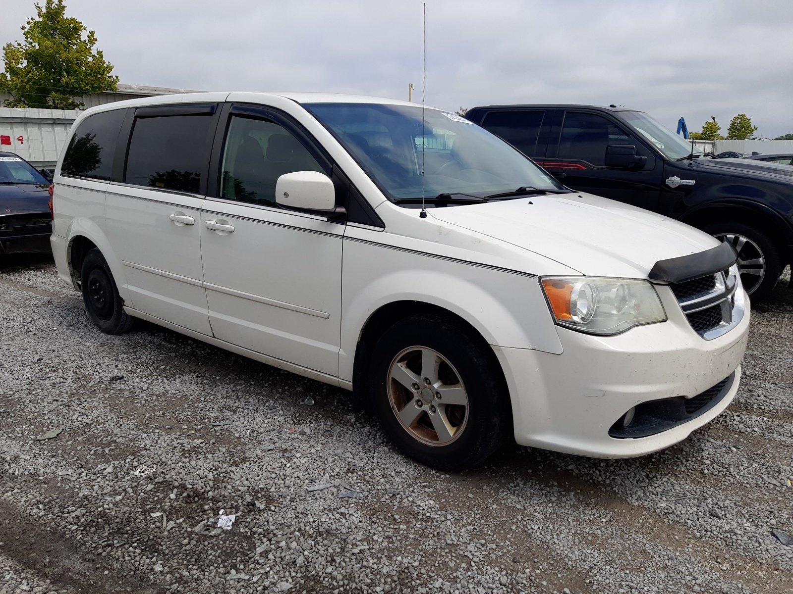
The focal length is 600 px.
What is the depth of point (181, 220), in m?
3.37
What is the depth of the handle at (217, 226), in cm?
316.5
